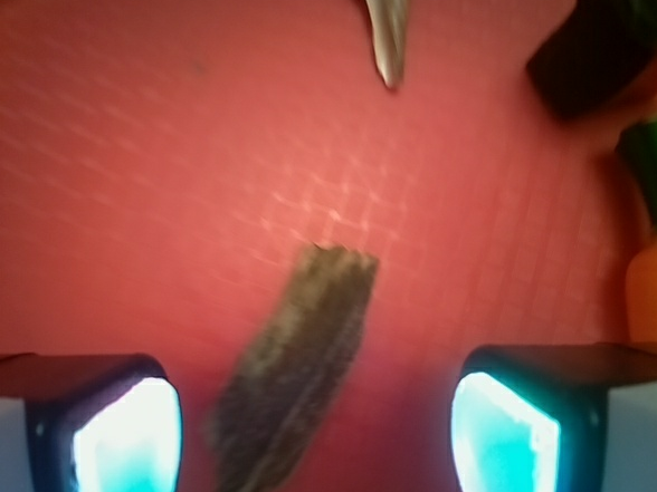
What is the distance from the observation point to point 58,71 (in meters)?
0.104

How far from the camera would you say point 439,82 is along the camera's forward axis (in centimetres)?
11.2

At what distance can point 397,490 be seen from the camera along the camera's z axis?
0.319ft

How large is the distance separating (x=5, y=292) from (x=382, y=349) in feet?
0.361

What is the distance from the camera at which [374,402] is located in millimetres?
100

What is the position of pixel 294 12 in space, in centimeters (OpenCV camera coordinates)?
(-1.0, -7.3, 11.1)

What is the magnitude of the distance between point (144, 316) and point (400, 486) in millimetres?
84

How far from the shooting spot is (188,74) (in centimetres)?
10.7

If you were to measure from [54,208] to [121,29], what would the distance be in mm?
60

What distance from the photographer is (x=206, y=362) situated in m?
0.098

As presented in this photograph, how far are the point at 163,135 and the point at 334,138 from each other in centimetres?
5.0

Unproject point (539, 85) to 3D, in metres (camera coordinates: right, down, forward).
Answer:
(0.065, -0.049, 0.112)

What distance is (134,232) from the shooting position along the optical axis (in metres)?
0.101

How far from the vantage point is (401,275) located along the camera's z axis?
0.104 meters

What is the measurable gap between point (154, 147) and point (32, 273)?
0.167ft

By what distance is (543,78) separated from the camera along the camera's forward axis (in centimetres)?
10.9

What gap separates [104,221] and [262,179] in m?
0.047

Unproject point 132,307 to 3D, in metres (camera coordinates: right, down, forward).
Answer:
(-0.054, 0.017, 0.098)
